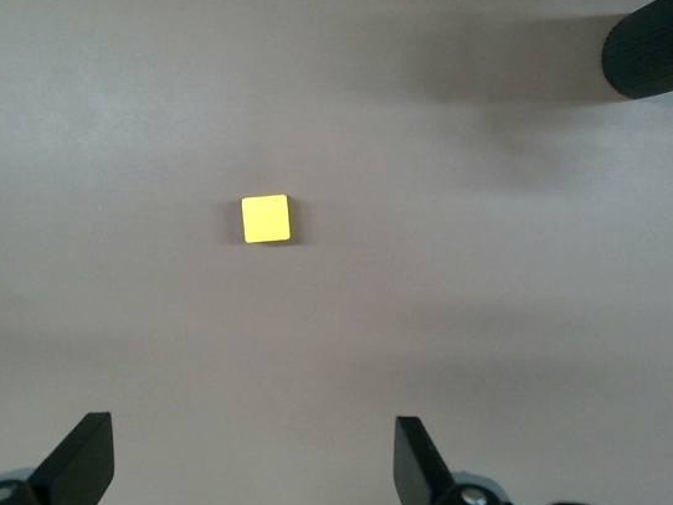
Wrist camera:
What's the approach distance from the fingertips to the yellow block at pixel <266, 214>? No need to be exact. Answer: 0.37 m
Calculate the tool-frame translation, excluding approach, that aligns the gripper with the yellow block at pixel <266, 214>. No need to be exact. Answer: left 0.01 m; up 0.06 m
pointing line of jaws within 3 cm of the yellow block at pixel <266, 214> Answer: no
